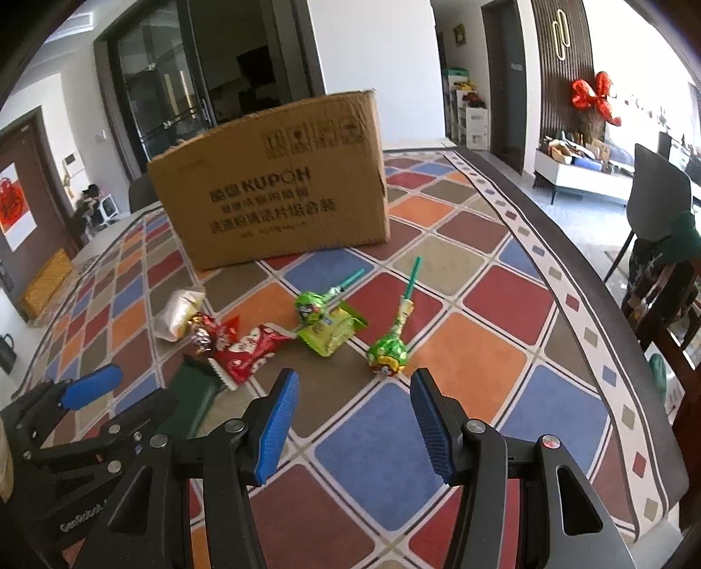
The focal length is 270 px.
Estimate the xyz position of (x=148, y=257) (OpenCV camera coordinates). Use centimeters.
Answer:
(-36.6, -7.9, 37.5)

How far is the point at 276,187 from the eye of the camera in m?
0.219

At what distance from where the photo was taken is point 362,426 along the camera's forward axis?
0.480 ft

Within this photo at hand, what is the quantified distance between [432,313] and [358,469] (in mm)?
123

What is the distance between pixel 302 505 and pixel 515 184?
2.719 metres

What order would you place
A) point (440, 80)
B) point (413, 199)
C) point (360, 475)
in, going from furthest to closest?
point (440, 80)
point (413, 199)
point (360, 475)

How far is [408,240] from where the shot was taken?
27.1cm

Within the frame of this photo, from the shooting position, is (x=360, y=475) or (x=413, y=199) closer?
(x=360, y=475)

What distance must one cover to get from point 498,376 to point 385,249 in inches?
6.43

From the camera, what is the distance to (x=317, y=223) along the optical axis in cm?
25.1

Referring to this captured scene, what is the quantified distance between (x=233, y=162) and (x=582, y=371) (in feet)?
1.059

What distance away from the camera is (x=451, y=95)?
2.731 m

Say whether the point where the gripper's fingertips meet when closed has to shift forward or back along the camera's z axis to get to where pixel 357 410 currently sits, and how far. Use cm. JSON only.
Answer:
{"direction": "forward", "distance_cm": 2.5}

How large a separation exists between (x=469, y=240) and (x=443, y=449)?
0.238 meters

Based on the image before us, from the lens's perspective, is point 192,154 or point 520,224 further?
point 520,224

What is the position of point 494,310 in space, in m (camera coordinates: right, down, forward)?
(0.109, 0.007, 0.190)

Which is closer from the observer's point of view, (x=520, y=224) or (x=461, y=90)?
(x=520, y=224)

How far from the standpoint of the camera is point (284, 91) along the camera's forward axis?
1240 mm

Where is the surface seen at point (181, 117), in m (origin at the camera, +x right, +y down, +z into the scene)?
(-1.125, -1.197, 1.174)

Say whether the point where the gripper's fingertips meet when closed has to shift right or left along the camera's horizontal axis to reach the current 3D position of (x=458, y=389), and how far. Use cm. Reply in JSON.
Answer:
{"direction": "right", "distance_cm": 6.3}

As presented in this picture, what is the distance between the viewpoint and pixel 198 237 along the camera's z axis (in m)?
0.253

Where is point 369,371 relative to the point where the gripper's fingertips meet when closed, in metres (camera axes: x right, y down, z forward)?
(0.009, 0.009, 0.042)

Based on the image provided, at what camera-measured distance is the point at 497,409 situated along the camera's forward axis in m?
0.137

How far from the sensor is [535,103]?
1474 mm

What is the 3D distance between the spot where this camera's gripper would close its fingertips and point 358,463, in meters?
0.053

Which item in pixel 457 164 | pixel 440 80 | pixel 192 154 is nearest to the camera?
pixel 192 154

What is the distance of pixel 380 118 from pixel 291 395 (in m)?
1.457
